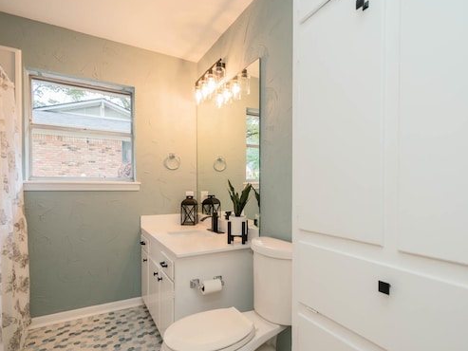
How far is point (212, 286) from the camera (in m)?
1.587
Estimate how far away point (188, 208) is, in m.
2.709
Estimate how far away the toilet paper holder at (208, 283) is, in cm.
161.4
